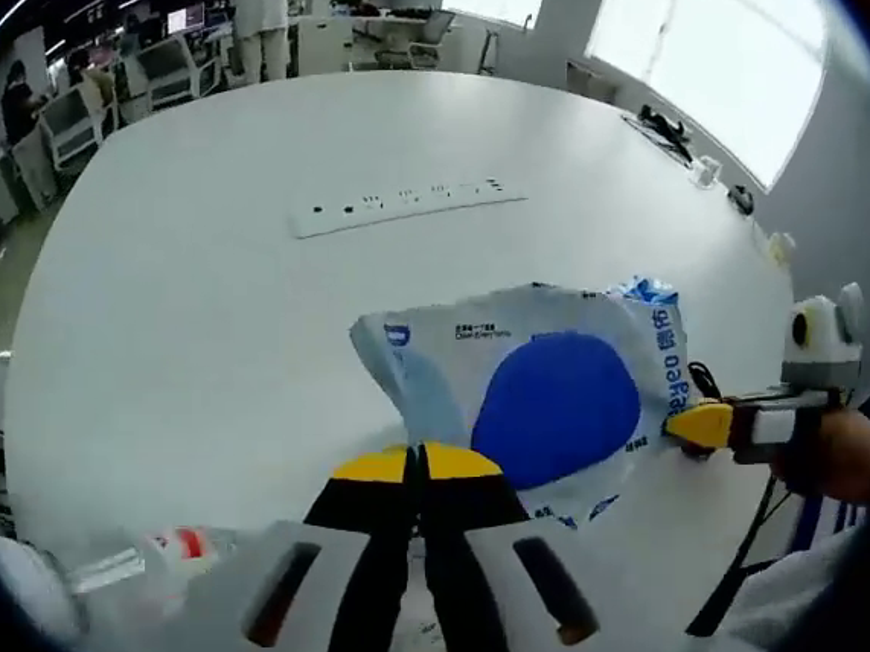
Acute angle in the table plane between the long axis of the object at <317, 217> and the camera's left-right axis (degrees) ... 23
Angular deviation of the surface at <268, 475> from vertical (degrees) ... 90
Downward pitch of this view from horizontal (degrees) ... 57
